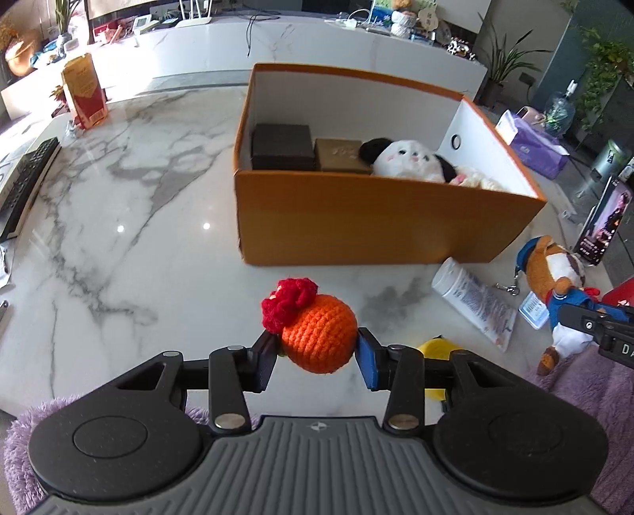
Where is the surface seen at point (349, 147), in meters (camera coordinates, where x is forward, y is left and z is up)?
(0.328, -0.038, 0.138)

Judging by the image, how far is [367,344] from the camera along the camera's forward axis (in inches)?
4.64

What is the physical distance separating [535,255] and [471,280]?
0.245ft

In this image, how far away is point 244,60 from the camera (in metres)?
1.34

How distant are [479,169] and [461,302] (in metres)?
0.19

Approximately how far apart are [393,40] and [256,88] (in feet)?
4.98

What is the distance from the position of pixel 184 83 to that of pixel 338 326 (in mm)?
1703

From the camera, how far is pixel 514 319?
0.933ft

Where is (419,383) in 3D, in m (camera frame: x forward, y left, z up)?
(0.077, -0.030, -0.034)

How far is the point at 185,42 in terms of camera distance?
3.812 feet

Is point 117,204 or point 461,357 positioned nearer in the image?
point 461,357

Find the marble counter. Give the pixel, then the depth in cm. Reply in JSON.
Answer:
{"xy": [119, 258], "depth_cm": 26.4}

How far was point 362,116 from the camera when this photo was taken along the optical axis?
0.37m

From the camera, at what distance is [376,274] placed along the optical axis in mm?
296

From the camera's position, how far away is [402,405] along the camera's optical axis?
2.65 inches

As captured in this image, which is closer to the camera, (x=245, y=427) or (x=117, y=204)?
(x=245, y=427)

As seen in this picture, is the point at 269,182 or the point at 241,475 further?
the point at 269,182

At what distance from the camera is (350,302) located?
0.28 meters
